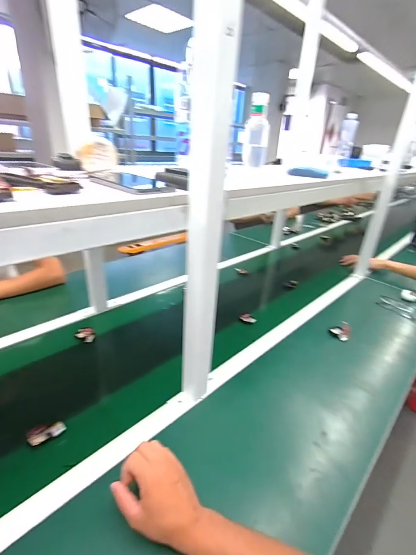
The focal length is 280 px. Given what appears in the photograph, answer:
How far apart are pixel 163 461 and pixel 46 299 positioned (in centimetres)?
77.4

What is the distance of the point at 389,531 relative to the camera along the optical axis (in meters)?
0.794

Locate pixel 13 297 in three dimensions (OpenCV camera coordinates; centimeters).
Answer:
(-62.2, 6.3, 89.7)

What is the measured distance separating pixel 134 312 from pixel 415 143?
1.491 m

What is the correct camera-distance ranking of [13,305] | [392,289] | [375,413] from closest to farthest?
[375,413] → [13,305] → [392,289]

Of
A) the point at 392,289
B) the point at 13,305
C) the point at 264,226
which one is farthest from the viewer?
the point at 264,226

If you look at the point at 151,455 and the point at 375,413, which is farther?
the point at 375,413

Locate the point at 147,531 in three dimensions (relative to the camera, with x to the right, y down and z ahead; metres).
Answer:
(-0.076, 0.318, 0.351)

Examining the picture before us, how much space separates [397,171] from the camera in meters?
0.970

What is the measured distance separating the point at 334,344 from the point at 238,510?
0.483 m

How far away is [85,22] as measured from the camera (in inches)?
72.19

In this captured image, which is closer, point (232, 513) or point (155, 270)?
point (232, 513)

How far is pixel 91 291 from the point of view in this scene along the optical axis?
82.0cm

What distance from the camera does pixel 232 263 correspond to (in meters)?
1.362

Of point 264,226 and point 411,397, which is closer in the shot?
point 411,397

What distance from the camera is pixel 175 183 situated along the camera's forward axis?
0.483 meters

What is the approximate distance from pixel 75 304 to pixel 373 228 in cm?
114.6

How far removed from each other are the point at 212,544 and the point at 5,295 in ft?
2.872

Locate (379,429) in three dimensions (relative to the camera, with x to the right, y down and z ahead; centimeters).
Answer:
(32.9, 29.2, 53.9)

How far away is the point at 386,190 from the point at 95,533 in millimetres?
1218

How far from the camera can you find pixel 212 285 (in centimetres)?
47.4

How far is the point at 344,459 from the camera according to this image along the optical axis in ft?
1.603

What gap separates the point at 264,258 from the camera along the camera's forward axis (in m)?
1.445
